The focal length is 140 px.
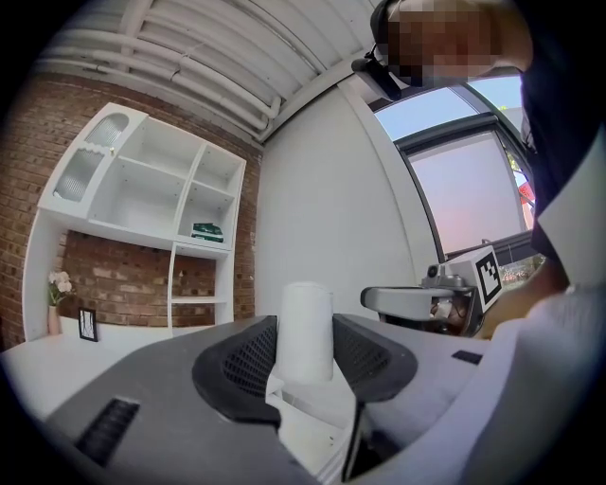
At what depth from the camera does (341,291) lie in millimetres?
648

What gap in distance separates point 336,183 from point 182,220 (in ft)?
3.192

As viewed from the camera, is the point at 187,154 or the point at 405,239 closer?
the point at 405,239

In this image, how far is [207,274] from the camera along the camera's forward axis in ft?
2.796

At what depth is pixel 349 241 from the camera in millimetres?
671

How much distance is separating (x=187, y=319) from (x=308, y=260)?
0.847m

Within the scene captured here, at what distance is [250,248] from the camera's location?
1.170m

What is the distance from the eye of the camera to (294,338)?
96 millimetres

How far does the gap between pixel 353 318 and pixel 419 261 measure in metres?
0.524

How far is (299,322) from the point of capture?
0.101 meters

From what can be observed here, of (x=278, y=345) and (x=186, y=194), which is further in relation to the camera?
(x=186, y=194)

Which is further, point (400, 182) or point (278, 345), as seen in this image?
point (400, 182)

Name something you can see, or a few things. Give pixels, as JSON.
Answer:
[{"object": "brick wall", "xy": [124, 276]}]

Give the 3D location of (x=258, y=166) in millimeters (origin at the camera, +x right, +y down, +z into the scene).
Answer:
(-522, -862, 1461)

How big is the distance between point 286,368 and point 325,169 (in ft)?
3.195

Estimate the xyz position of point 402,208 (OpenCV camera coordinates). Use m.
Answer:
(0.408, -0.140, 0.516)

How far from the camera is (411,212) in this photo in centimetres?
49.2

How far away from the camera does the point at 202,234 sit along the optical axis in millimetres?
627
